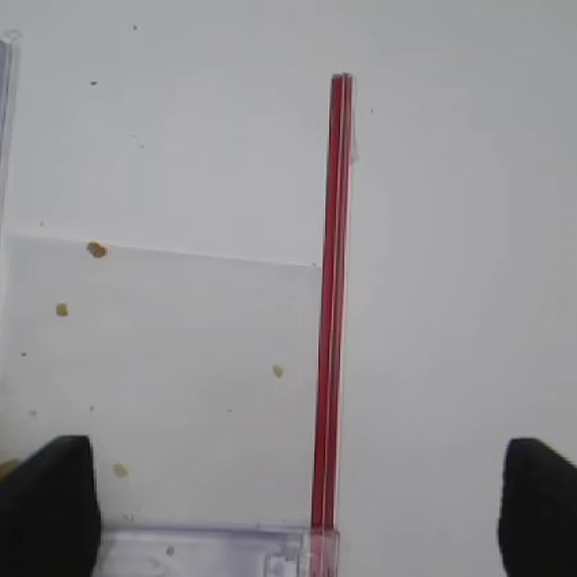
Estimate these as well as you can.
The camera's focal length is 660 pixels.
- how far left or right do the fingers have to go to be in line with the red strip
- Roughly 2.3 cm right.
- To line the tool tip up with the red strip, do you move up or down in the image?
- Looks like up.
